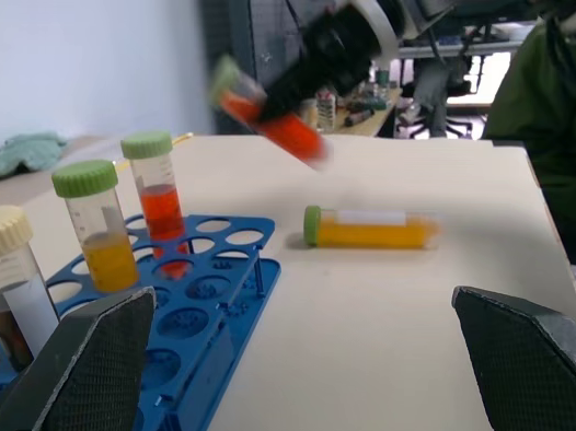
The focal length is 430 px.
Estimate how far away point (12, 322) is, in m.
0.189
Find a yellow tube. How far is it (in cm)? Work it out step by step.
Location: (341, 229)
Edges: (303, 225), (437, 233)
Apparent size = sqrt((437 - 303)^2 + (233 - 225)^2) = 134 px
Real size: about 11.4 cm
Depth = focal length * real size / apparent size = 430 * 11.4 / 134 = 36.6 cm
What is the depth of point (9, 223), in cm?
17.6
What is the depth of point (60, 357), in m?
0.065
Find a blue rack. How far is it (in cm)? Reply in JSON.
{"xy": [209, 311], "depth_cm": 23.7}
